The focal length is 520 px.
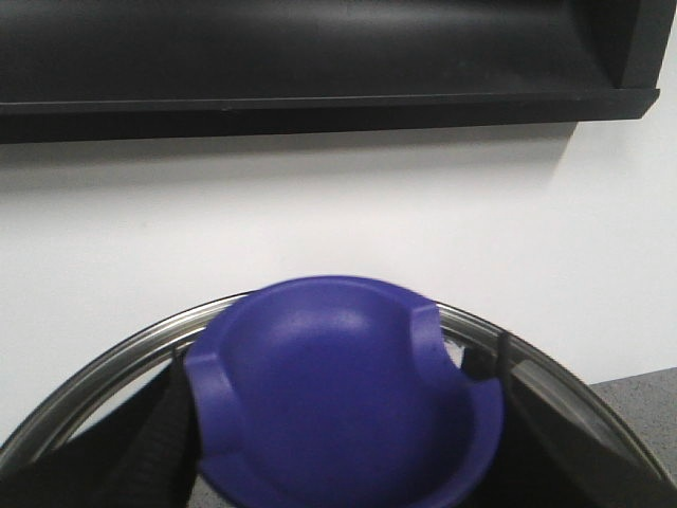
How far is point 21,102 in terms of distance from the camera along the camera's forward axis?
0.934ft

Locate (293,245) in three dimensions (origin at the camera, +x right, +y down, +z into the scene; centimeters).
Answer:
(-3.7, 1.0, 42.5)

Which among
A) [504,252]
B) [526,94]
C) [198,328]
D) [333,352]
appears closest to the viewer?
[333,352]

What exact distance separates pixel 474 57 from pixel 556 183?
15.9 cm

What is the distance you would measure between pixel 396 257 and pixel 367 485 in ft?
1.185

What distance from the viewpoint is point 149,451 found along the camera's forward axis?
0.074 metres

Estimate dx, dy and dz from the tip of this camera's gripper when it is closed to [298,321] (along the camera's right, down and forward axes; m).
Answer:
(-0.009, -0.012, 0.005)

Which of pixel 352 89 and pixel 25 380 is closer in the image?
pixel 352 89

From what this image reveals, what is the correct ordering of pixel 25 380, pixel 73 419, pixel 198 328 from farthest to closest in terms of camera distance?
pixel 25 380 > pixel 198 328 > pixel 73 419

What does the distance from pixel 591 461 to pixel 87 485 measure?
6.5cm

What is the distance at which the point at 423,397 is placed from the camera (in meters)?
0.108

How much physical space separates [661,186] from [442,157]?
234 mm

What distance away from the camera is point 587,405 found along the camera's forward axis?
0.506 feet

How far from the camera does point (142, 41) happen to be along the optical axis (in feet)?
1.037

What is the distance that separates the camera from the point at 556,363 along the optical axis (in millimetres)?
167

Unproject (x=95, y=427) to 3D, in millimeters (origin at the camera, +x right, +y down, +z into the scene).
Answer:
(-36, 29, 77)

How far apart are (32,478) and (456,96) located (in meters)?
0.337

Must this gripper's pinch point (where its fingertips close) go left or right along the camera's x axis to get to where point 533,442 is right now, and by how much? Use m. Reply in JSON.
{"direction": "right", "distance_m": 0.029}

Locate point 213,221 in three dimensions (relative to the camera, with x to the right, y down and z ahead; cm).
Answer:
(-9.7, -0.9, 40.1)

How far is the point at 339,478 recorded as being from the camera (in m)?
0.097

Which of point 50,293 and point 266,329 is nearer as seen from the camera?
point 266,329

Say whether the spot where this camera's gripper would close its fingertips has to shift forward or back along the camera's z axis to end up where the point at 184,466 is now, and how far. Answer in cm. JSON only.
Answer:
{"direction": "back", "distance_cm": 2.7}

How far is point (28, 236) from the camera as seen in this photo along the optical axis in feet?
1.204

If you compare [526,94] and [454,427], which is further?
[526,94]

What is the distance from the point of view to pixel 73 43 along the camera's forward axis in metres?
0.305

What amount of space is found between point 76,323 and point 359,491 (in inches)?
14.30

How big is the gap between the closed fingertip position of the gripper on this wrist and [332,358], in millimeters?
5
